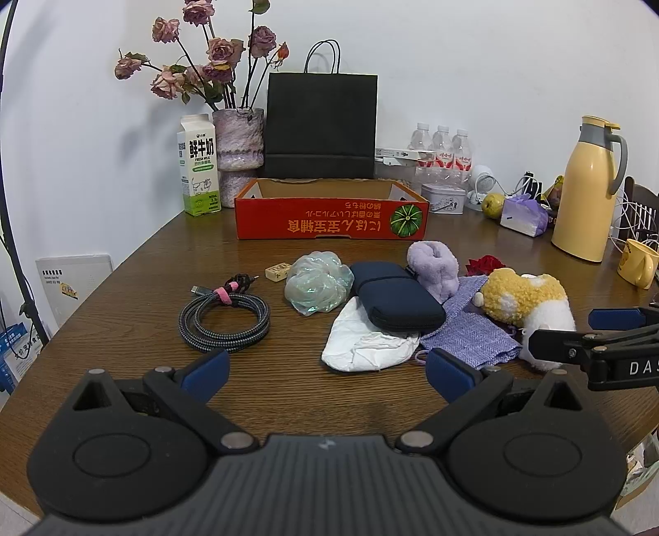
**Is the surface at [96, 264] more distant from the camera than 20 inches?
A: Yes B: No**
A

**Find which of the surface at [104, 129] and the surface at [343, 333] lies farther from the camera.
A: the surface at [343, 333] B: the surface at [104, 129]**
B

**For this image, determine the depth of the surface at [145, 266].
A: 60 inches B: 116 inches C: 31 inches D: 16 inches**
D

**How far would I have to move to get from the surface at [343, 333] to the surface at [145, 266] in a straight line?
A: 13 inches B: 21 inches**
A

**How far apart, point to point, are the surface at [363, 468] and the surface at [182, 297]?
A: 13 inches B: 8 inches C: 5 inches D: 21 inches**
A

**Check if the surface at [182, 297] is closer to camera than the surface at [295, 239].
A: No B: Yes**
B

